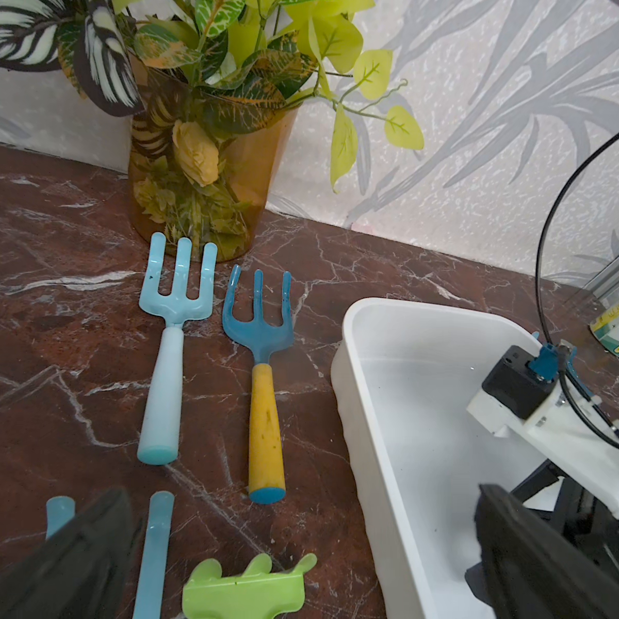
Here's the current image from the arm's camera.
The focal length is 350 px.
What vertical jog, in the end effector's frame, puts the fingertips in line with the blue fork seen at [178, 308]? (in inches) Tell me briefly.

You'd move 2.3in down.

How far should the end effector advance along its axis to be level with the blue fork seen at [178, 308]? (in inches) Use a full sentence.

Moving straight along its axis, the tool tip reaches the level of the blue fork seen at [178, 308] after 8.8in.

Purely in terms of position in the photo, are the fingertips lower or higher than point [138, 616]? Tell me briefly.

In the photo, the fingertips appear higher than point [138, 616].

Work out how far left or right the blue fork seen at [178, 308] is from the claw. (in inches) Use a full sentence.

Relative to the jaws, the side-to-side position of the blue fork seen at [178, 308] is 4.5in to the left.

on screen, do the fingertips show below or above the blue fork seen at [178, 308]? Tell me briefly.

The fingertips appear below the blue fork seen at [178, 308] in the image.

